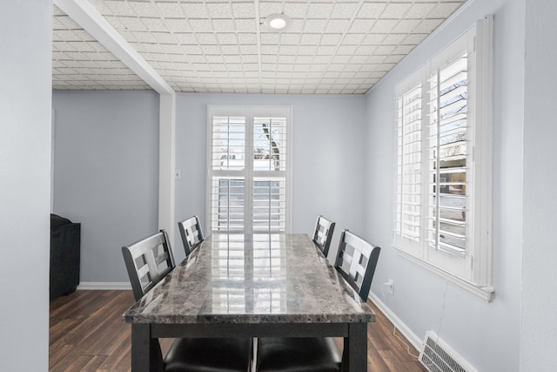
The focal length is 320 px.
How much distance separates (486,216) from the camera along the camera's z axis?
165 centimetres

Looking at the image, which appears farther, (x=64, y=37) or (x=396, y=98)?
(x=396, y=98)

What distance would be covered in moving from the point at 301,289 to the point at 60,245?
314cm

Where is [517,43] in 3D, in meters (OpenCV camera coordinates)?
(1.11, -0.66, 1.47)

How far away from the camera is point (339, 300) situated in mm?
1112

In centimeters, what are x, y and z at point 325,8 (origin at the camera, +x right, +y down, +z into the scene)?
(28, -106, 189)

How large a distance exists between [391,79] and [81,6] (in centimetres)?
249

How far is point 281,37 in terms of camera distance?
2.27 metres

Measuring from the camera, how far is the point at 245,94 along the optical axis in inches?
145

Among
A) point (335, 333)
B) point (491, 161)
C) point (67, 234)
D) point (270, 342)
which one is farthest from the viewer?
point (67, 234)

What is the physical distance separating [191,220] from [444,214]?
170 centimetres

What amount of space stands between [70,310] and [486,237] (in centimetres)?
348

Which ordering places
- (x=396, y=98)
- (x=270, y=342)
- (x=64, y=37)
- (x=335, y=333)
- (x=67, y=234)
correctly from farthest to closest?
(x=67, y=234)
(x=396, y=98)
(x=64, y=37)
(x=270, y=342)
(x=335, y=333)

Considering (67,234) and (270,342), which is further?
(67,234)

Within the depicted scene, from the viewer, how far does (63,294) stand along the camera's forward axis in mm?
3400

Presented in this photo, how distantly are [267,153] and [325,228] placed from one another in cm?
163

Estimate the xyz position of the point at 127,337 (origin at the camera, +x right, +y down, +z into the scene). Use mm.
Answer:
(-1181, 1184, 2473)

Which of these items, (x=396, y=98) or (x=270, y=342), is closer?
(x=270, y=342)

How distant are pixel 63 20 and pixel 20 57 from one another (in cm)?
103

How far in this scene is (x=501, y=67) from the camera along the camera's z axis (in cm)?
158

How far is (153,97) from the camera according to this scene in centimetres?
367

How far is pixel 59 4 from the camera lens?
1759mm

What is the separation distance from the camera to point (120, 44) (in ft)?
7.47
